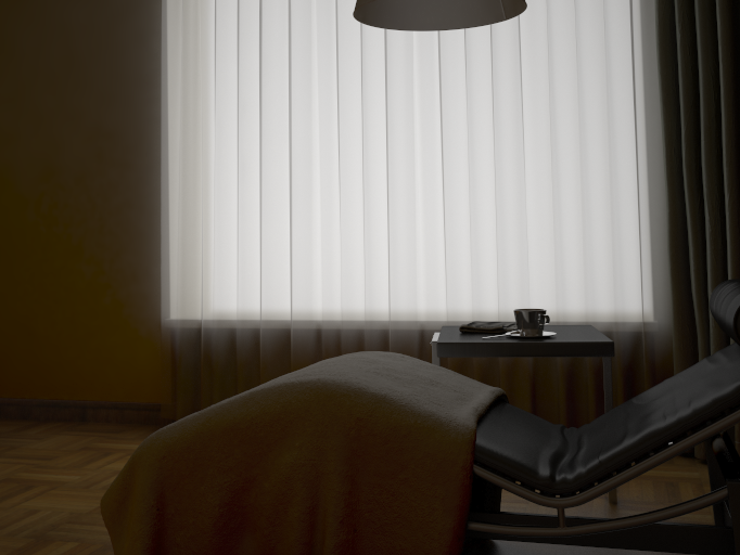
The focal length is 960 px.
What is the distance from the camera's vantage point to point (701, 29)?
3.39 meters

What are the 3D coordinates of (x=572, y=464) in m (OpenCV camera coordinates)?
(0.44, 0.40, 2.16)

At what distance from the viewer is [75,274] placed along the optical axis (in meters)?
4.47

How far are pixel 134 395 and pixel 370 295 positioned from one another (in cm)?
125

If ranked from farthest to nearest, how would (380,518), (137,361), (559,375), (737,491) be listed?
1. (137,361)
2. (559,375)
3. (380,518)
4. (737,491)

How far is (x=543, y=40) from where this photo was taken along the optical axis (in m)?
3.81

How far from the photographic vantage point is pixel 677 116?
3576mm

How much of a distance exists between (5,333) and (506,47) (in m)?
2.70

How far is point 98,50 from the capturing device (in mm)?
4395

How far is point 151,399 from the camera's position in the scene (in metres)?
4.39

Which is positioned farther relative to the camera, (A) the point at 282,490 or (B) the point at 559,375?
(B) the point at 559,375

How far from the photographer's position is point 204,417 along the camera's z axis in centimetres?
224

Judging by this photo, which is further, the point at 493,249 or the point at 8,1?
the point at 8,1

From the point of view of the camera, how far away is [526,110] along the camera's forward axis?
3.85 metres

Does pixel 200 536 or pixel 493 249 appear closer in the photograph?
pixel 200 536

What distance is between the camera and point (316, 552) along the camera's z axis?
2.14m

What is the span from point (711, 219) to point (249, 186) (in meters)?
1.88

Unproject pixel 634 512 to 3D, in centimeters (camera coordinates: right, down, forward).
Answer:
(78, 69, 296)

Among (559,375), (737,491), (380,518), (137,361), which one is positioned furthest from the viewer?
(137,361)

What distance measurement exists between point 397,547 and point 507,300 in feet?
6.20

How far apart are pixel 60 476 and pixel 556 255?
2.03m

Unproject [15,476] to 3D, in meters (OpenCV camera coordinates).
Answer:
(-1.27, 0.71, 3.46)

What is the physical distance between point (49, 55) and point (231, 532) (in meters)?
3.04
